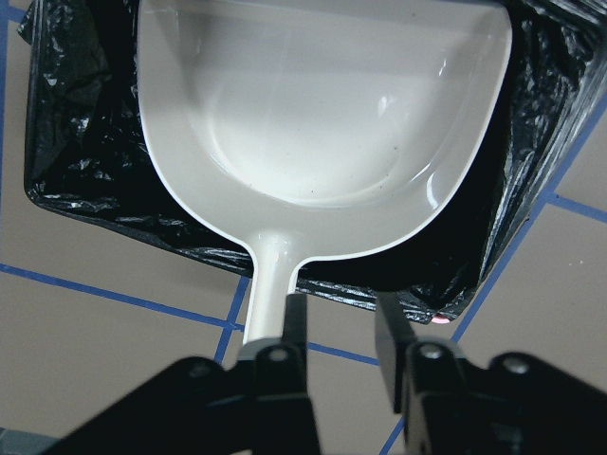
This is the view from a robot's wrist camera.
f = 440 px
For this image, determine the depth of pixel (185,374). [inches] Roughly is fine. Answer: 4 inches
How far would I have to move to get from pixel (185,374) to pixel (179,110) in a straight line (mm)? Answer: 211 millimetres
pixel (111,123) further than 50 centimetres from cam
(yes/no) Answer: no
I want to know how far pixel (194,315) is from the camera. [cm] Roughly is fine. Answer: 47 centimetres
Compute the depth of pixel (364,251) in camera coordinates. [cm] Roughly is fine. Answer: 25 centimetres
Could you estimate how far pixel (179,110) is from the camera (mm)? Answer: 275 millimetres
